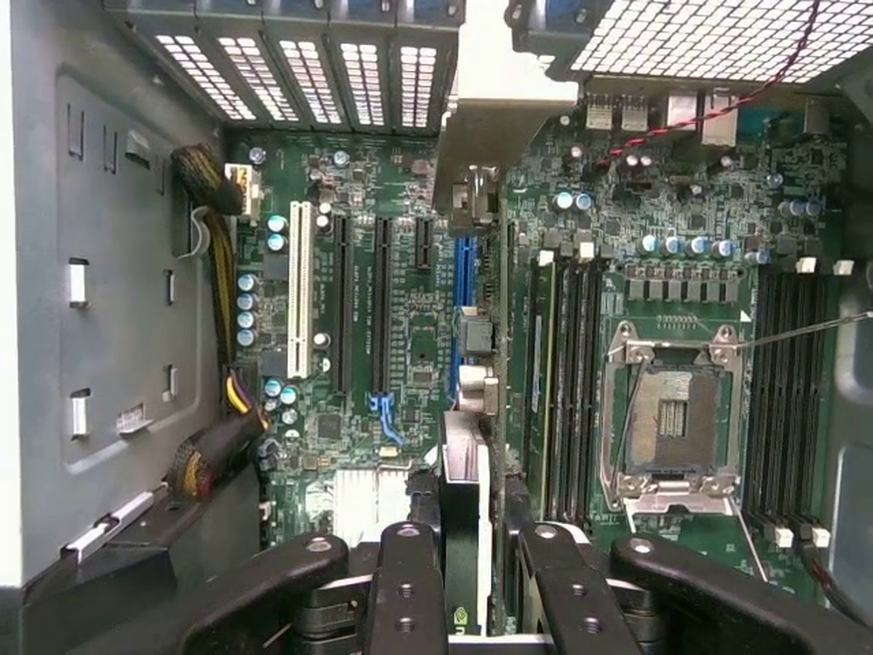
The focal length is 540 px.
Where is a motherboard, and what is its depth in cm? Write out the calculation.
Pixel: (674, 251)
Opposite edges: (238, 299), (832, 356)
Size in pixels = sqrt((832 - 238)^2 + (356 - 299)^2) = 597 px
True size: about 31.6 cm
Distance from the camera = focal length * true size / size in pixels = 540 * 31.6 / 597 = 28.6 cm
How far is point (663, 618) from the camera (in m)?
0.096
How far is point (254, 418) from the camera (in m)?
0.224
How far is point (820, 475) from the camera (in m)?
0.293
